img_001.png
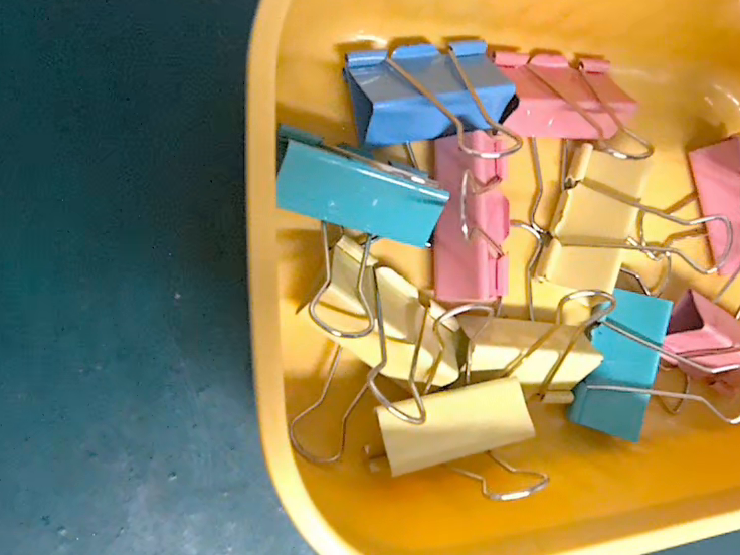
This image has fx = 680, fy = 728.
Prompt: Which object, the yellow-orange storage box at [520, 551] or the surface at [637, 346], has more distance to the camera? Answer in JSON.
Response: {"result": "surface at [637, 346]"}

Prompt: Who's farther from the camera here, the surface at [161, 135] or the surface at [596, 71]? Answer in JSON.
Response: {"result": "surface at [596, 71]"}

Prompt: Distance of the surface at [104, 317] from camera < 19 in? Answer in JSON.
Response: {"result": true}

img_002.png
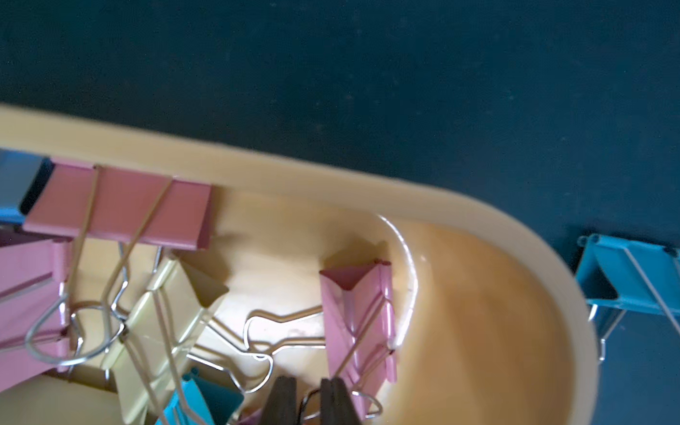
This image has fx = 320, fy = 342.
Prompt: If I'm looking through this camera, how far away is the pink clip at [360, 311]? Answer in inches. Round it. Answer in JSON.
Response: {"result_in": 5}

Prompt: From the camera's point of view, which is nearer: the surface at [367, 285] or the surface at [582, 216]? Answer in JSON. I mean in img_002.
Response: {"result": "surface at [367, 285]"}

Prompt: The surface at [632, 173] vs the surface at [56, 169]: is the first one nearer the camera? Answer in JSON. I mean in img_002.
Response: {"result": false}

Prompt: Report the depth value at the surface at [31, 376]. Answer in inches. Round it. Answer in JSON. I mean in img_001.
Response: {"result_in": 7}

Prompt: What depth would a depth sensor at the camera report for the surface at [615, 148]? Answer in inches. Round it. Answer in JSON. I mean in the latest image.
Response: {"result_in": 6}

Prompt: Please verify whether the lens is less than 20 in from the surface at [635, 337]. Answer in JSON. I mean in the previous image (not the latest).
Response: {"result": true}

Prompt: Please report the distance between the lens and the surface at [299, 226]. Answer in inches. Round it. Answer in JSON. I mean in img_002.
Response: {"result_in": 5}

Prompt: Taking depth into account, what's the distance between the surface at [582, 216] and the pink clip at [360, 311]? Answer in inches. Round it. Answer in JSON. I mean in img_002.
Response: {"result_in": 4}

